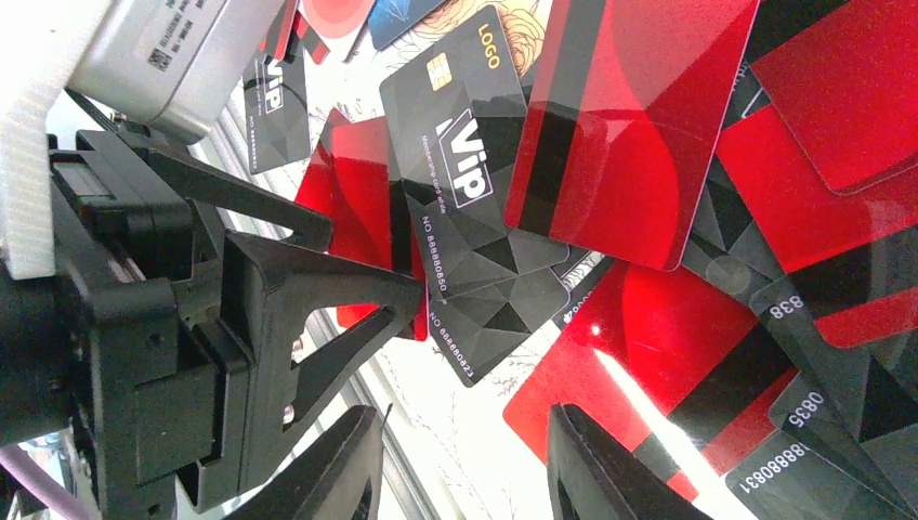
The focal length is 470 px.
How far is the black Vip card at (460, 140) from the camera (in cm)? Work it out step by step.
True size ≈ 8.7 cm
Endpoints: (432, 45), (502, 281)
Size in the image = √((502 − 432)² + (281 − 45)²) = 246 px
Distance from the camera = focal length × true size ÷ size in the image = 470 × 8.7 ÷ 246 = 16.6 cm
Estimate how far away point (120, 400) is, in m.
0.083
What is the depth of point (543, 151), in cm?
13.9
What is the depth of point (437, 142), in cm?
16.5
